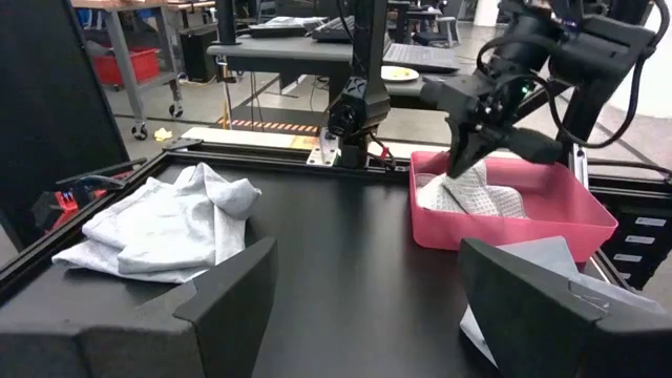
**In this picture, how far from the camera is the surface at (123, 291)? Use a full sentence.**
The range from the camera to the surface at (123, 291) is 39.4cm.

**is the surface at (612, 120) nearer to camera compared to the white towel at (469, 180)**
no

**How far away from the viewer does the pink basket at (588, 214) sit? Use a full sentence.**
The depth of the pink basket at (588, 214) is 47.2cm.

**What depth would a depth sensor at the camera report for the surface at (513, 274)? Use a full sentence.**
The depth of the surface at (513, 274) is 7.8cm.

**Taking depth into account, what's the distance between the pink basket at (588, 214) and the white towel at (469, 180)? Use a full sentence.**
A string stretched from the pink basket at (588, 214) to the white towel at (469, 180) would measure 17.1cm.

